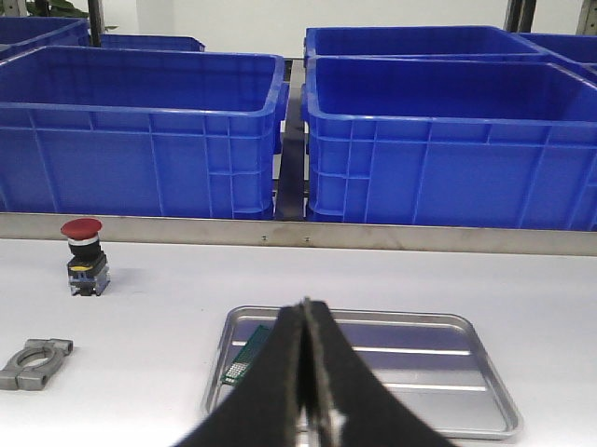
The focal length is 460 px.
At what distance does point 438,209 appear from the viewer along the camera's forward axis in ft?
1.944

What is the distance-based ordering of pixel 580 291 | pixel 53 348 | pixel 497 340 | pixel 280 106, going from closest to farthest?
pixel 53 348 < pixel 497 340 < pixel 580 291 < pixel 280 106

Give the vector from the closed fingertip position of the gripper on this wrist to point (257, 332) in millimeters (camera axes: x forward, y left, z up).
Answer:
(317, 39, -81)

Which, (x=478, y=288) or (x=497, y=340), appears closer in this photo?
(x=497, y=340)

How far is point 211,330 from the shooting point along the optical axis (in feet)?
1.451

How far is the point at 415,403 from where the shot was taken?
0.362m

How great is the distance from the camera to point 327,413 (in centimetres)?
7.0

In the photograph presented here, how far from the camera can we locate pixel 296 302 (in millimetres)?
490

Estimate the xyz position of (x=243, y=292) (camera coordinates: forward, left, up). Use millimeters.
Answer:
(505, 57, -88)

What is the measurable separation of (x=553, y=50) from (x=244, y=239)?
0.890 meters

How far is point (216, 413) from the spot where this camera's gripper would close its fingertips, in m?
0.049

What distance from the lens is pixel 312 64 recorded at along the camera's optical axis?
2.502 ft

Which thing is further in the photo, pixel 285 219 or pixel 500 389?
pixel 285 219

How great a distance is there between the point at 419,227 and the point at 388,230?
3.9 centimetres

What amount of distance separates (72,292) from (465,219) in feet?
1.558

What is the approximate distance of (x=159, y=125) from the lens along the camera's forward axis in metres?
0.542

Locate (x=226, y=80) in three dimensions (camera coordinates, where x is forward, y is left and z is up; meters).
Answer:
(0.815, 0.123, 0.235)

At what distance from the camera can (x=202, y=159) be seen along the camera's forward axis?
1.852ft

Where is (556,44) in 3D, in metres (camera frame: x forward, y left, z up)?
(1.050, -0.591, 0.383)

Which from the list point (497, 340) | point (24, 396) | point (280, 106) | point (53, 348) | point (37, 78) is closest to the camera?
point (24, 396)

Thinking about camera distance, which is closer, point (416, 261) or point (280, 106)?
point (416, 261)

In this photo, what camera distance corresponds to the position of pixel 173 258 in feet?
1.874

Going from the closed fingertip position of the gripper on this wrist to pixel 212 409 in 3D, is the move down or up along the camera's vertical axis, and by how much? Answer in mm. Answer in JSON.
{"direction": "down", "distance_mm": 116}

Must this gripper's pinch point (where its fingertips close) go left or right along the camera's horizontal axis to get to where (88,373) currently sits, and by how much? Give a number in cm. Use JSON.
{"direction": "left", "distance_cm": 17.5}

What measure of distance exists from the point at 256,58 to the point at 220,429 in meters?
0.792

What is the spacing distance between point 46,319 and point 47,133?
22.9cm

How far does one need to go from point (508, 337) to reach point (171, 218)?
41.5cm
